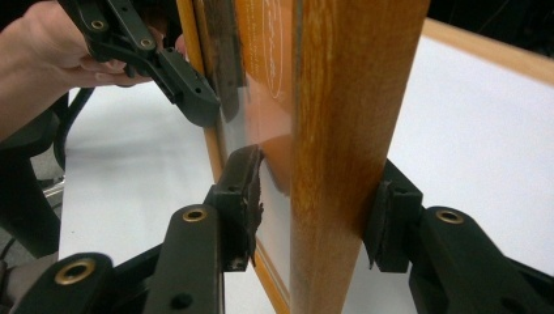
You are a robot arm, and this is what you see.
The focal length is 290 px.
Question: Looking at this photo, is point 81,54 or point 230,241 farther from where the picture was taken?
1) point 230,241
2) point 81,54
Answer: 2

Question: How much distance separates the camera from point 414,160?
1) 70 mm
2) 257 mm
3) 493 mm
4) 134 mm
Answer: 2

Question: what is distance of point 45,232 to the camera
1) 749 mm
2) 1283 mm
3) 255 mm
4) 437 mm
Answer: 4

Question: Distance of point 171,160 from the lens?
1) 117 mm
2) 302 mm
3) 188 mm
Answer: 2

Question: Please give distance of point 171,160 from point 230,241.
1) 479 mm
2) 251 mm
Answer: 2

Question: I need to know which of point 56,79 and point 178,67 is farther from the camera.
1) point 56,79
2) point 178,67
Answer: 1

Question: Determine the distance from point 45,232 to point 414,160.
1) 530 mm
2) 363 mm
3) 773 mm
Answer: 1

